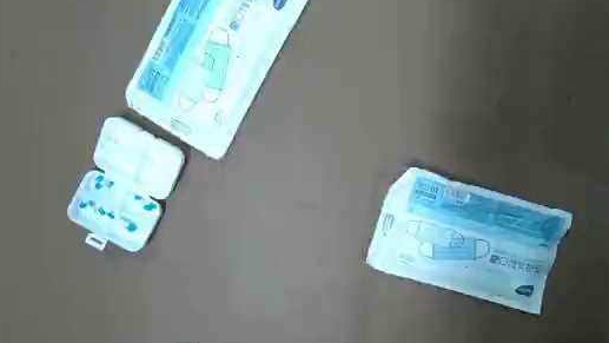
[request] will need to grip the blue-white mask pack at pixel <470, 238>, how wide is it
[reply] 14.2 centimeters
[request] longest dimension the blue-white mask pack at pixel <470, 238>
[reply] 24.2 centimeters
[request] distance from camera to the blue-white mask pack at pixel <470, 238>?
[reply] 59.7 centimeters
